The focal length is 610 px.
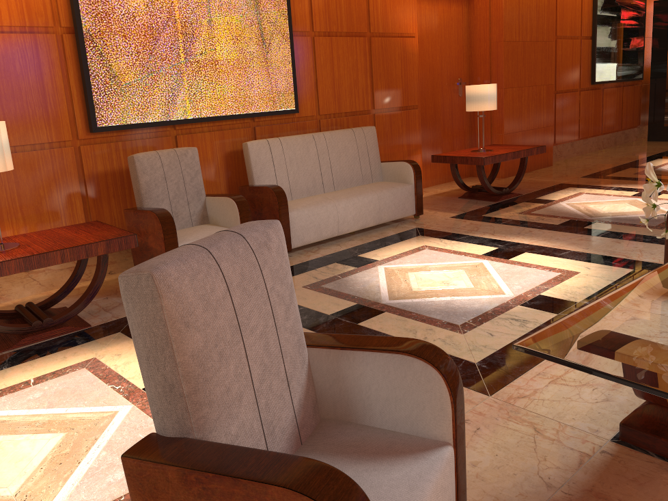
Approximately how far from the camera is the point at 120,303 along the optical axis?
4128 millimetres

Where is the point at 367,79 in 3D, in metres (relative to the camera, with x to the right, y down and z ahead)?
(0.35, -1.82, 6.38)

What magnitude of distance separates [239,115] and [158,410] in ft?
14.0

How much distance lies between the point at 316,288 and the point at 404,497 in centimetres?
275

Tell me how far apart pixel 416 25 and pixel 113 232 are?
4517mm

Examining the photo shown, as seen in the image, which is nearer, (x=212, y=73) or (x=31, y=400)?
(x=31, y=400)

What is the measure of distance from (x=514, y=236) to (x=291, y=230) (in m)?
1.89

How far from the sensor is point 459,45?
7.96 metres

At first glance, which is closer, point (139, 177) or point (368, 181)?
point (139, 177)

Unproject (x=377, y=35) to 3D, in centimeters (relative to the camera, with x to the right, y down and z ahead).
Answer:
(47, -231, 642)

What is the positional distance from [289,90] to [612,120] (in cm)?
728

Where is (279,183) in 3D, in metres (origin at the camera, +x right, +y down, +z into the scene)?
(-0.49, -0.59, 5.33)

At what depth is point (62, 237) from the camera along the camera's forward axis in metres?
3.77

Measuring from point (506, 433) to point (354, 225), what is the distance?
3.29 m

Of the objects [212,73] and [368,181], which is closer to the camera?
[212,73]

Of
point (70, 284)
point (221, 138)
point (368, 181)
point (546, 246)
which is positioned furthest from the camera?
point (368, 181)

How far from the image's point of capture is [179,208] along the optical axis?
4554mm

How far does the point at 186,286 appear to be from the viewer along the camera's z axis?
1350mm

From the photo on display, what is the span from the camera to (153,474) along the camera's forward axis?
129 cm

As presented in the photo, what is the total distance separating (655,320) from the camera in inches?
79.9

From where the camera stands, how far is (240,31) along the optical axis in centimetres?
520

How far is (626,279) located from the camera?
391 cm

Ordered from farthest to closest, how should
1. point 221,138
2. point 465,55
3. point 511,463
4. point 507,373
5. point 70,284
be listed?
point 465,55
point 221,138
point 70,284
point 507,373
point 511,463
